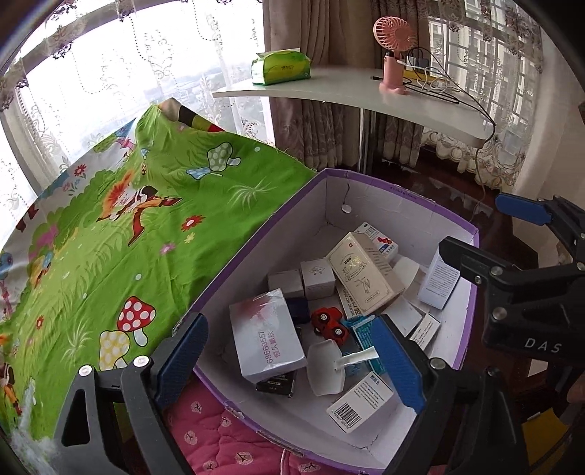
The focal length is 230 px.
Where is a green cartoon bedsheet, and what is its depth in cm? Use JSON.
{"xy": [128, 238], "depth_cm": 30.2}
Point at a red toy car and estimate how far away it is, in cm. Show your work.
Pixel: (329, 323)
Opposite edges: (315, 332), (341, 323)
Span in pixels = sqrt((341 - 315)^2 + (332 - 323)^2) = 28 px
Actual span ≈ 3.4 cm
Depth = focal length * actual span / span in pixels = 230 * 3.4 / 28 = 27.9 cm
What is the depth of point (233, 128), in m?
0.796
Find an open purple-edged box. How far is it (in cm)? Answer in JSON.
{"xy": [395, 194], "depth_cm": 28.4}
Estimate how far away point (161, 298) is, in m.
0.225
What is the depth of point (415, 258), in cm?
32.9
